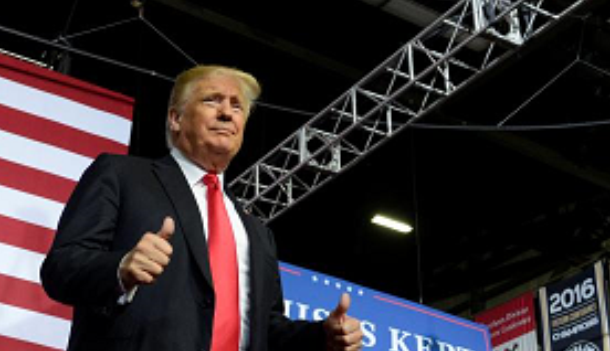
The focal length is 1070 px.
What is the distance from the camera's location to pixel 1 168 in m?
6.18

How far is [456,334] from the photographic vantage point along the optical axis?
351 inches

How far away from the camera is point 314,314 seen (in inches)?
324

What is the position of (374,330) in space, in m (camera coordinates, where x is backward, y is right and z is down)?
(-8.30, 0.54, 1.20)

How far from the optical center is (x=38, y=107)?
658 cm

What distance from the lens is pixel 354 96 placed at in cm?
869

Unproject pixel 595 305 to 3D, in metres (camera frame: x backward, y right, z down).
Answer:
(-13.94, 3.66, 1.67)

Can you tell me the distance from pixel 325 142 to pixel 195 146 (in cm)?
717

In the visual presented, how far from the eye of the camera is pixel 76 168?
6507mm

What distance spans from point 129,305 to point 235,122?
384 millimetres

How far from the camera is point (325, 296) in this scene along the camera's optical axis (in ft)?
27.6

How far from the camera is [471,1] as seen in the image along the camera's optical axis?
7.88m

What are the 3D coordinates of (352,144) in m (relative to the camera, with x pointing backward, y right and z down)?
(-9.84, 0.42, -0.27)

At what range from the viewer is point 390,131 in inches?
337
